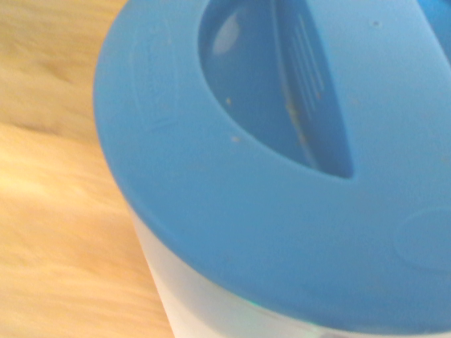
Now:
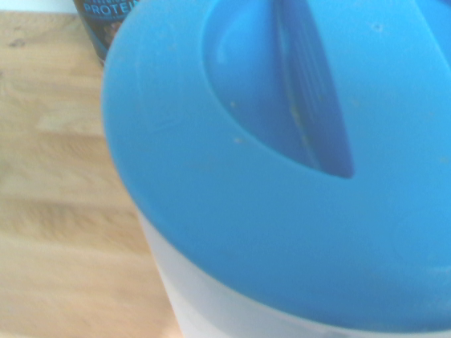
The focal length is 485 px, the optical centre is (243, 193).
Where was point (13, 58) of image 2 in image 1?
out of view
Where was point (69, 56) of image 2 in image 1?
out of view
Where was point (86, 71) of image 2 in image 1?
out of view
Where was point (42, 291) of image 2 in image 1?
out of view
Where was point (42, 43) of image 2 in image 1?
out of view
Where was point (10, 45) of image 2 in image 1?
out of view
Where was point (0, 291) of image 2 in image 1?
out of view
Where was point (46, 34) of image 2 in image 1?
out of view
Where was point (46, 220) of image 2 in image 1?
out of view
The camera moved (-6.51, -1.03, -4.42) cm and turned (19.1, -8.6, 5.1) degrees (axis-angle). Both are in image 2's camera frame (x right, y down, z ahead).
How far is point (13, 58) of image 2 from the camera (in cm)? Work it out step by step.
Same point in image 1: out of view, so can't triangulate
Estimated depth ≈ 71.9 cm
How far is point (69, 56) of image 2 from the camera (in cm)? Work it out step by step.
Same point in image 1: out of view, so can't triangulate
Estimated depth ≈ 70.8 cm
